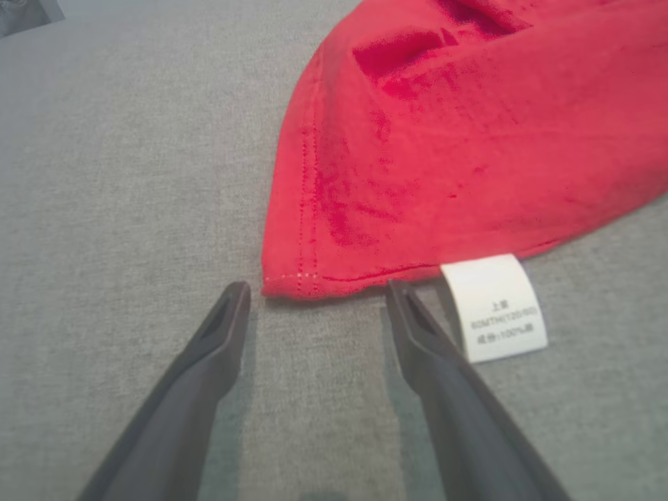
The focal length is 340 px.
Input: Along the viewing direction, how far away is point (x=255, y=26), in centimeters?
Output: 22.6
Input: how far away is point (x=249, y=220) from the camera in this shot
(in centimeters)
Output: 13.3
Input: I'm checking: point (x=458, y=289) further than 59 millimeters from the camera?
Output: Yep
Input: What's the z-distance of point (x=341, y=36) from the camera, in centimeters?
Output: 14.8
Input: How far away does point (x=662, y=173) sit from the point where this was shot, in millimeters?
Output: 124
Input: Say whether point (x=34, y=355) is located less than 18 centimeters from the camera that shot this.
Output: Yep
